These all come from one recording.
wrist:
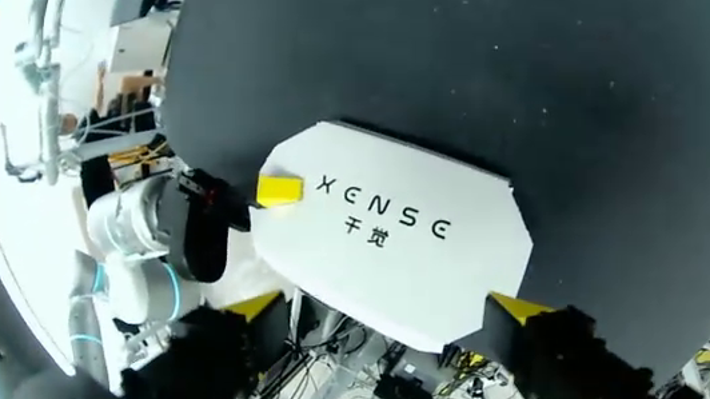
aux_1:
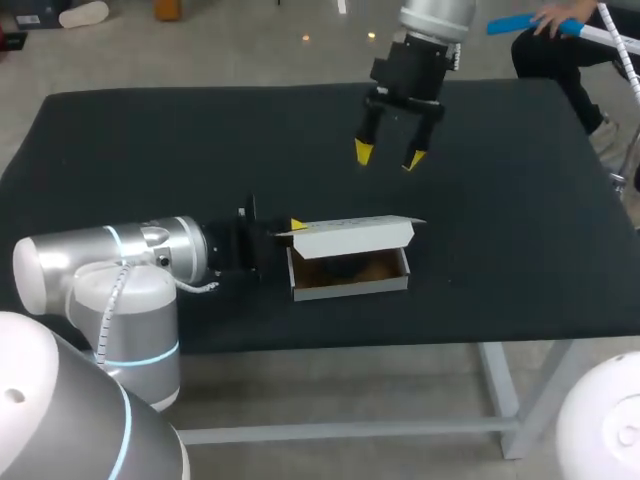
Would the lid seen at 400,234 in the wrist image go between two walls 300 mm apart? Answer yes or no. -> yes
